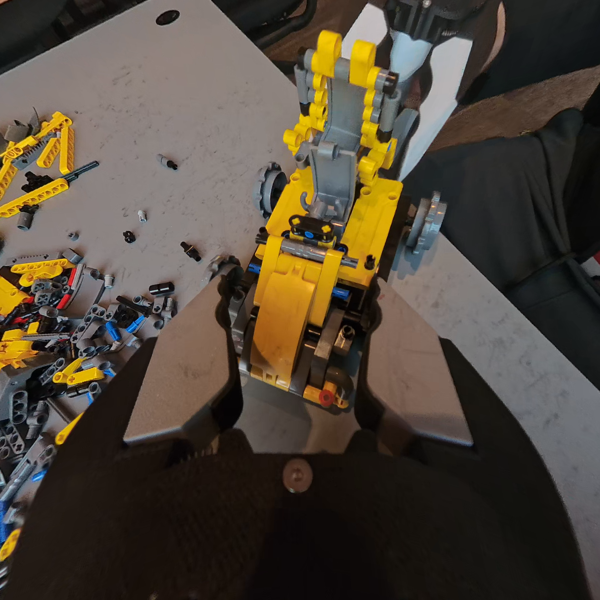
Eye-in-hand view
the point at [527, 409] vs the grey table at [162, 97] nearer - the point at [527, 409]
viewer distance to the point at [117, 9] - 41 cm
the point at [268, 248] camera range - 13 cm
